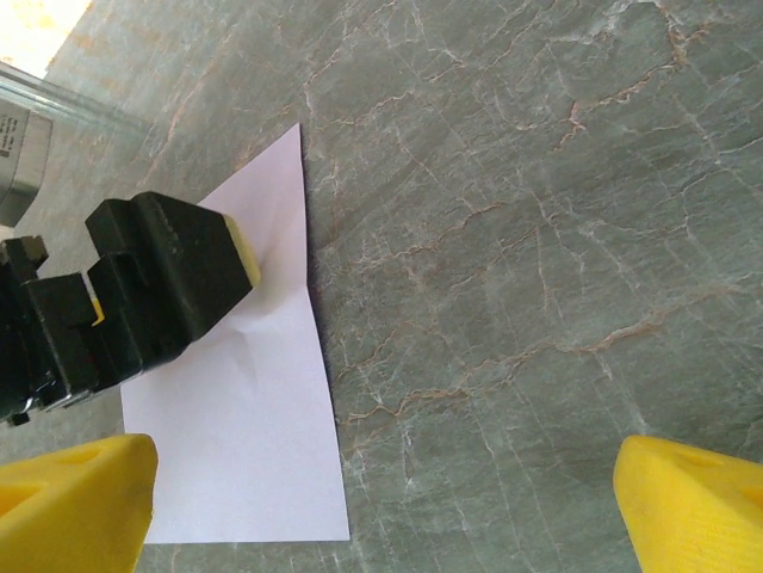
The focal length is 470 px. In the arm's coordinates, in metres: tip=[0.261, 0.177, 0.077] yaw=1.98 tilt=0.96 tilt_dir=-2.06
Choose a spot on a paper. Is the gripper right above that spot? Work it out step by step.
Paper: pixel (236, 414)
Where the gripper would land: (526, 437)
Offset right in the picture: about -0.152 m
Offset up in the picture: about 0.002 m
Picture right, in the arm's axes = (cos(yaw), sin(yaw)) = (cos(1.98), sin(1.98)) = (-0.398, 0.917)
Picture up, in the arm's axes = (-sin(yaw), cos(yaw)) = (-0.917, -0.398)
Move = offset right * picture right + offset up * picture up = -0.152 * (-0.398, 0.917) + 0.002 * (-0.917, -0.398) = (0.059, -0.140) m
New position = tip + move = (0.261, 0.177) + (0.059, -0.140) = (0.320, 0.037) m
Length of the move = sqrt(0.059^2 + (-0.140)^2) = 0.152 m
Lined up (within 0.02 m)? 0.152 >= 0.02, so no
